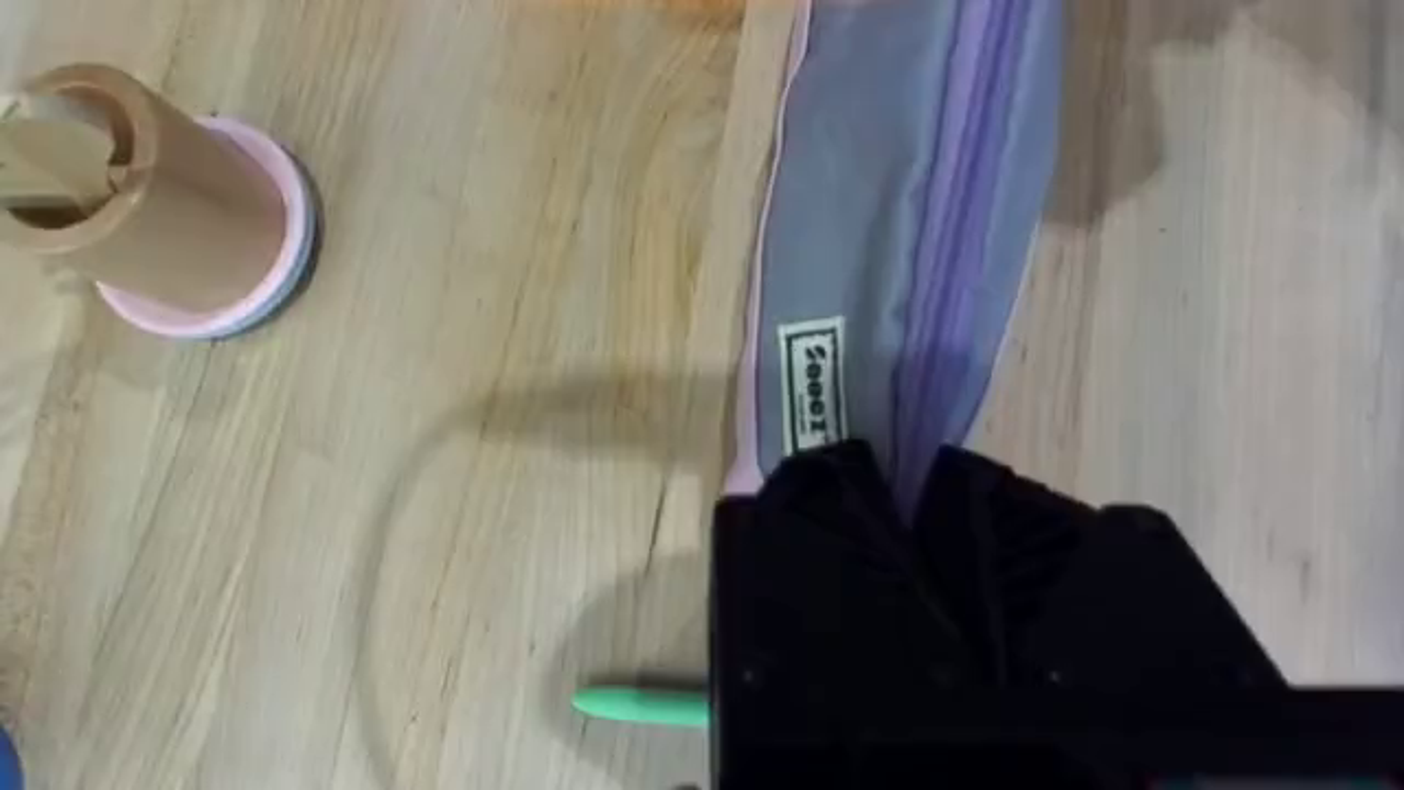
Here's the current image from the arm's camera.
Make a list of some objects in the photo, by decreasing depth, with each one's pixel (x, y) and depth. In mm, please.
1. pink round lid: [292, 260], 277 mm
2. green pen: [632, 705], 255 mm

